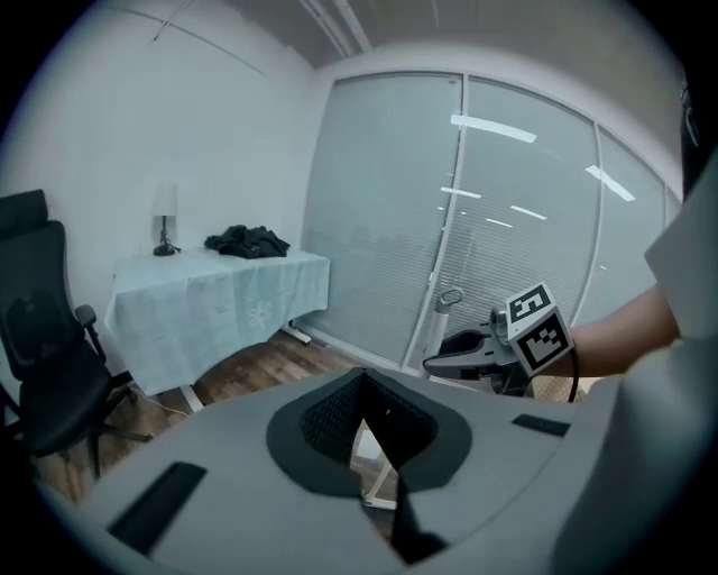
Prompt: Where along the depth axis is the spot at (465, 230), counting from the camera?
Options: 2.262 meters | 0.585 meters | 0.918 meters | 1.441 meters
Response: 0.918 meters

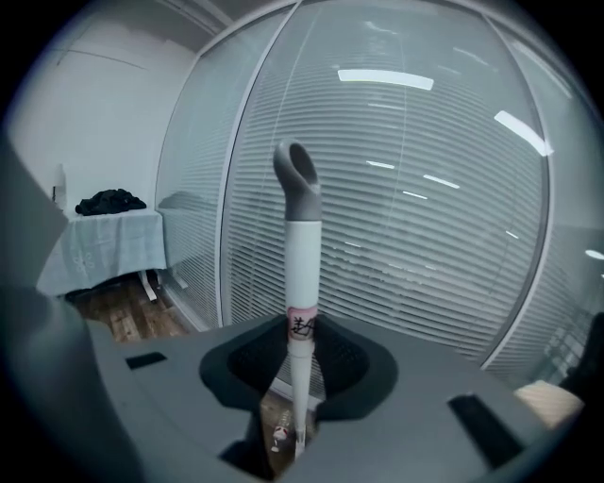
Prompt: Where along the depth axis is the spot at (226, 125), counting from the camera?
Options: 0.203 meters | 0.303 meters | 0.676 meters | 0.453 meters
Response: 0.453 meters

